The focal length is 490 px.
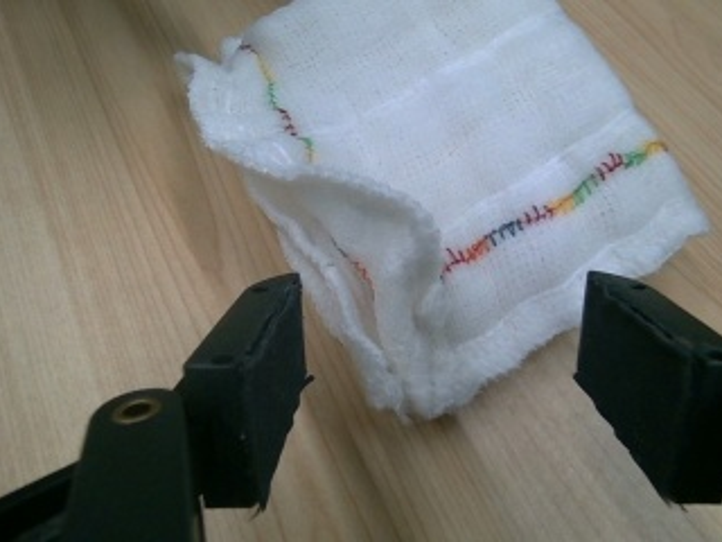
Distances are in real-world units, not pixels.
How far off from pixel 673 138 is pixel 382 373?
15.6 cm

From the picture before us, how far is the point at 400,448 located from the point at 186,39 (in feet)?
0.561

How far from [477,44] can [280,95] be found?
6.5 cm

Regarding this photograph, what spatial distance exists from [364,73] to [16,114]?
0.390 ft

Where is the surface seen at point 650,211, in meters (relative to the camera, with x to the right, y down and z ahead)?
(0.085, -0.018, 0.138)

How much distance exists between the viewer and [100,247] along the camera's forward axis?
0.503 ft

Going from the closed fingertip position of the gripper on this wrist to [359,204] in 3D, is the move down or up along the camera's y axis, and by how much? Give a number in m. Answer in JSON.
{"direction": "up", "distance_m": 0.022}

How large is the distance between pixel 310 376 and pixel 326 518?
3.5cm

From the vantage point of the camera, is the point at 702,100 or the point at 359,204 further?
the point at 702,100

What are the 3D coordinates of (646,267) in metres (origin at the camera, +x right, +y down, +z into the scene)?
(0.083, -0.001, 0.136)

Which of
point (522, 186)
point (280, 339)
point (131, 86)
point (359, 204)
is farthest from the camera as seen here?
point (131, 86)

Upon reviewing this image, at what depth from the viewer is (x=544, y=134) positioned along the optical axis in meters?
0.142

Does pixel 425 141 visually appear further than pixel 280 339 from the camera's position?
Yes

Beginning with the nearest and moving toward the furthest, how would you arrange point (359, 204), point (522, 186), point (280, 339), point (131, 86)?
point (280, 339) → point (359, 204) → point (522, 186) → point (131, 86)

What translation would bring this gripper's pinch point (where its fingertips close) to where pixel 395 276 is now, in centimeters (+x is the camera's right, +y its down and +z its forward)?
(-1.0, -0.5, 0.5)

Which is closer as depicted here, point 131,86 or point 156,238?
point 156,238

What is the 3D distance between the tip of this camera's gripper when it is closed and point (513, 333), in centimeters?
3.8

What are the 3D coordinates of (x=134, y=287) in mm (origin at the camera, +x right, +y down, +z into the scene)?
(-65, 5, 148)

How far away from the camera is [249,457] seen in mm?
70

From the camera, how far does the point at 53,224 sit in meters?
0.156

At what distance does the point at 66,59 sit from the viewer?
187mm

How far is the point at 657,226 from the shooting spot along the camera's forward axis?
0.137 meters

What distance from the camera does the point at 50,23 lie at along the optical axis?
19.5cm

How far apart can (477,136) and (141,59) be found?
0.131 meters

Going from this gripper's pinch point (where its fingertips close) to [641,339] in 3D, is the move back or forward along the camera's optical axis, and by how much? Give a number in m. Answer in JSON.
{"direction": "back", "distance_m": 0.037}

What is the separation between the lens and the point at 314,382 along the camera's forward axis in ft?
0.449

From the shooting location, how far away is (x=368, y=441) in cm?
13.1
